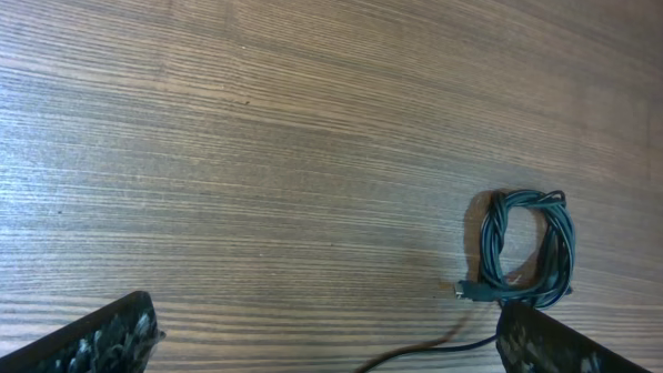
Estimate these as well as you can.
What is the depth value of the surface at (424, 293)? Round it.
27cm
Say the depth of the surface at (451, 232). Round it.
29cm
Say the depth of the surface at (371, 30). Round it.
28cm
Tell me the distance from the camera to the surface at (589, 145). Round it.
35cm
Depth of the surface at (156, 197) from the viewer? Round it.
22cm
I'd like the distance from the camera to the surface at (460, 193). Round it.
29cm
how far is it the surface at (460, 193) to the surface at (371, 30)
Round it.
15cm
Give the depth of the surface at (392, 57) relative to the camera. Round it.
29cm
